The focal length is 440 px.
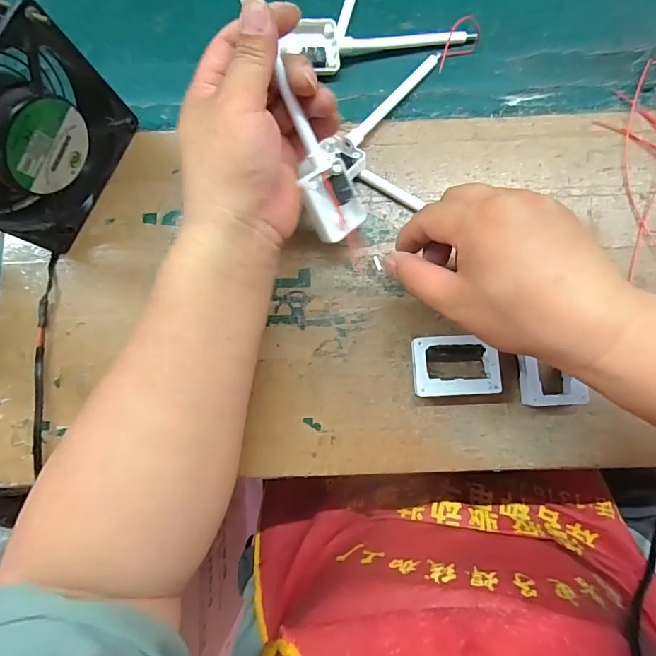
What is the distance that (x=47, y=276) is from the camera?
0.335 m

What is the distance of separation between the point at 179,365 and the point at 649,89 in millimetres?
400

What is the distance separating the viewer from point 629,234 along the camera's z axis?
12.01 inches

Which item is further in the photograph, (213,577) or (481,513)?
(213,577)

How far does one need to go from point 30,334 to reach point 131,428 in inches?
5.99

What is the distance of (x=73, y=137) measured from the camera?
11.42 inches

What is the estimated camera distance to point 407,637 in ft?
0.756

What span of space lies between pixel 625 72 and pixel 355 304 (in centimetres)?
28.4

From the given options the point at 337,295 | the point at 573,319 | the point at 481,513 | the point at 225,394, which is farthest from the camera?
the point at 481,513

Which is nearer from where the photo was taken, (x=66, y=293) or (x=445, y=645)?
(x=445, y=645)

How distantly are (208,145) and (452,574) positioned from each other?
31.3cm

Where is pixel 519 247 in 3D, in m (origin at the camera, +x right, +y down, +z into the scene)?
(0.091, -0.039, 0.199)

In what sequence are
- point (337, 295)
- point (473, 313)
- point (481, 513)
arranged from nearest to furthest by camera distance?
point (473, 313) → point (337, 295) → point (481, 513)

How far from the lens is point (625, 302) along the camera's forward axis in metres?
0.197

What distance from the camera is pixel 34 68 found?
24.8 cm

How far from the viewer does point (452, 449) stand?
0.301 m

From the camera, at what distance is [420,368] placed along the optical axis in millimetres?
294

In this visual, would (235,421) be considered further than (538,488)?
No

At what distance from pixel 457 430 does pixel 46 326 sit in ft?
0.987

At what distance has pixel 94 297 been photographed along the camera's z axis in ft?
1.089

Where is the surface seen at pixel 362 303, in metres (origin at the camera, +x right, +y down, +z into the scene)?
(0.026, -0.019, 0.317)

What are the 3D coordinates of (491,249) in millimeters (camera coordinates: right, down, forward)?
(79, -38, 204)

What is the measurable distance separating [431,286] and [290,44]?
228 mm
